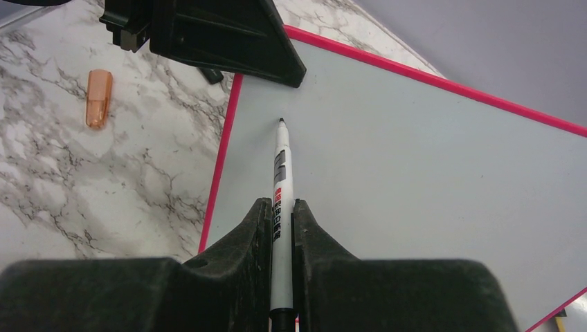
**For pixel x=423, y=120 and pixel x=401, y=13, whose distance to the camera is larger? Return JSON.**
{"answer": "pixel x=401, y=13"}

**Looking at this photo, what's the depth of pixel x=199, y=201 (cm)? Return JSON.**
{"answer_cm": 38.8}

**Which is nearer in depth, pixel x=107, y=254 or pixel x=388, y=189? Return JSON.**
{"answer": "pixel x=388, y=189"}

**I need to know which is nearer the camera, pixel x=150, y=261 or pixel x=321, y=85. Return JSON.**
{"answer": "pixel x=150, y=261"}

